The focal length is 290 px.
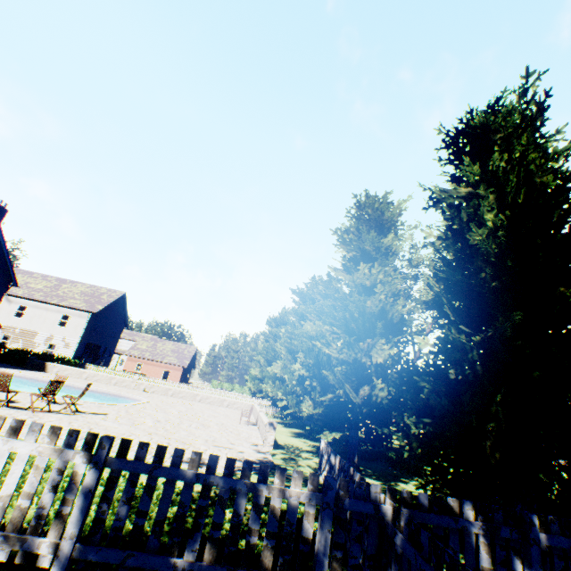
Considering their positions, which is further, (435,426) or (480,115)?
(480,115)

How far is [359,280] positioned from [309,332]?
20.6 ft

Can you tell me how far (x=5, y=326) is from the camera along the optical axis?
108ft

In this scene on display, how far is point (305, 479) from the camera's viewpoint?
8641 mm

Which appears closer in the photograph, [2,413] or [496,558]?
[496,558]

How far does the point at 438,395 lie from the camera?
5.86m

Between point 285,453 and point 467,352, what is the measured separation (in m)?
8.72

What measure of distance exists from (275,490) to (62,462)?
2.41 meters

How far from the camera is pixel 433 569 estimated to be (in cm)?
249

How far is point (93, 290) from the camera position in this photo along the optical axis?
39469 mm

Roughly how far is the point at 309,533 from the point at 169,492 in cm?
167

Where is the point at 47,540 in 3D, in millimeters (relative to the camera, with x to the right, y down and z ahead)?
(-2437, 2610, 2926)

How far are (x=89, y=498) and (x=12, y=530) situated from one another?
777 millimetres

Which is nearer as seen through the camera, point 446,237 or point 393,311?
point 446,237

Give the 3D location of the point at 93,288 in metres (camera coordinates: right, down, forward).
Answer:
(-26.90, 0.44, 39.94)

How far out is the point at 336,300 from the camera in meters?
13.5

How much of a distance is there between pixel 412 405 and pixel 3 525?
8.01 metres

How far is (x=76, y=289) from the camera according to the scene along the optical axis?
127 ft

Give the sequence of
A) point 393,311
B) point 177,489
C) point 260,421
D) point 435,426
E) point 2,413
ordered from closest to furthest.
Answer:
point 435,426, point 177,489, point 2,413, point 393,311, point 260,421

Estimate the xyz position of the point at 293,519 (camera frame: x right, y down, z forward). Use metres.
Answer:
(0.09, 2.73, 3.32)

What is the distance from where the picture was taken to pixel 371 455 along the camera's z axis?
51.2 feet

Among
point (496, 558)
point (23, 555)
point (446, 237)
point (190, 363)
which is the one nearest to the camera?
point (23, 555)

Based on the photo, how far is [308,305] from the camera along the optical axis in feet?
77.6
